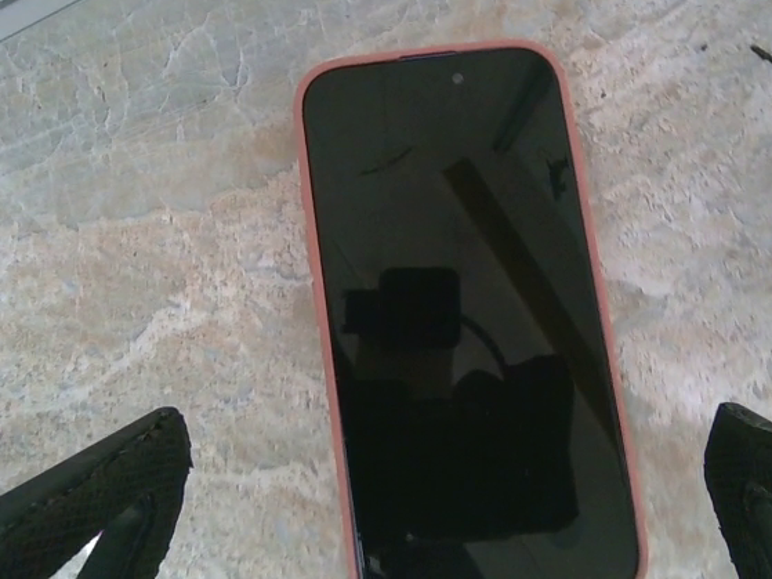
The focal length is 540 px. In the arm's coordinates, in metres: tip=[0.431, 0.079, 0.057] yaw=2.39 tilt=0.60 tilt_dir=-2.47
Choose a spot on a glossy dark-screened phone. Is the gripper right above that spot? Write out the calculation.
Glossy dark-screened phone: pixel (479, 426)
Going straight down, the gripper lands at: (429, 397)
Gap right in the picture: about 0.012 m
Gap up in the picture: about -0.007 m
Picture right, in the arm's axes = (cos(yaw), sin(yaw)) = (cos(2.39), sin(2.39)) = (-0.731, 0.683)
Picture up, in the arm's axes = (-sin(yaw), cos(yaw)) = (-0.683, -0.731)
Move = gap right * picture right + gap up * picture up = 0.012 * (-0.731, 0.683) + (-0.007) * (-0.683, -0.731) = (-0.004, 0.013) m
New position = tip + move = (0.431, 0.079) + (-0.004, 0.013) = (0.427, 0.092) m
Distance to move = sqrt((-0.004)^2 + 0.013^2) = 0.014 m
Lined up (within 0.02 m)? 0.014 < 0.02, so yes
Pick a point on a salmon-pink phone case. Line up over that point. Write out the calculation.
Salmon-pink phone case: pixel (542, 50)
Going straight down, the gripper lands at: (429, 397)
Gap right in the picture: about 0.032 m
Gap up in the picture: about 0.095 m
Picture right, in the arm's axes = (cos(yaw), sin(yaw)) = (cos(2.39), sin(2.39)) = (-0.731, 0.683)
Picture up, in the arm's axes = (-sin(yaw), cos(yaw)) = (-0.683, -0.731)
Move = gap right * picture right + gap up * picture up = 0.032 * (-0.731, 0.683) + 0.095 * (-0.683, -0.731) = (-0.088, -0.048) m
New position = tip + move = (0.431, 0.079) + (-0.088, -0.048) = (0.343, 0.031) m
Distance to move = sqrt((-0.088)^2 + (-0.048)^2) = 0.100 m
Lined up already (within 0.02 m)? 0.100 >= 0.02, so no
